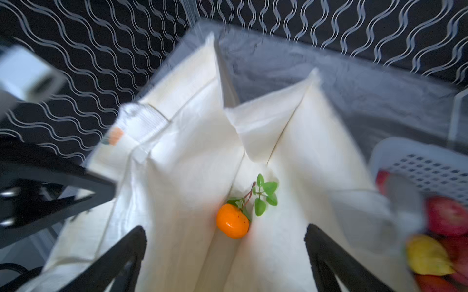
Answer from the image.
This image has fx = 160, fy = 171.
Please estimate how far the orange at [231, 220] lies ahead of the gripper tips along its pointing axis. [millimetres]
About 134 millimetres.
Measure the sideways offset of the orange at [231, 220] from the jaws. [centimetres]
Right 1.2 centimetres.
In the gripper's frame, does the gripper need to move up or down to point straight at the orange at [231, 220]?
Down.
